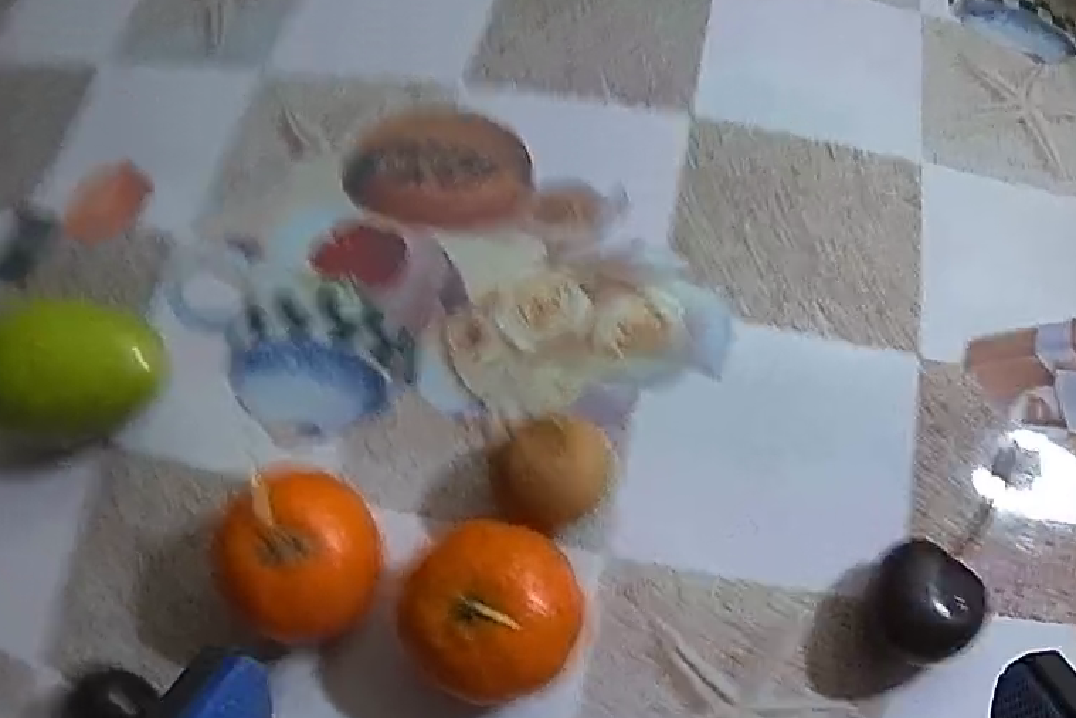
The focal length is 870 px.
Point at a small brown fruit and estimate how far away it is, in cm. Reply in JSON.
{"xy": [553, 473], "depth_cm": 17.6}
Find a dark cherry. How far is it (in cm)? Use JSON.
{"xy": [929, 598], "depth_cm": 16.8}
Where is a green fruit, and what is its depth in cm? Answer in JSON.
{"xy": [67, 363], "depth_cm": 17.3}
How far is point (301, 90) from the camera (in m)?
0.239
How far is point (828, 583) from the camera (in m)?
0.188
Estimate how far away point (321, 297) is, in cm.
21.4
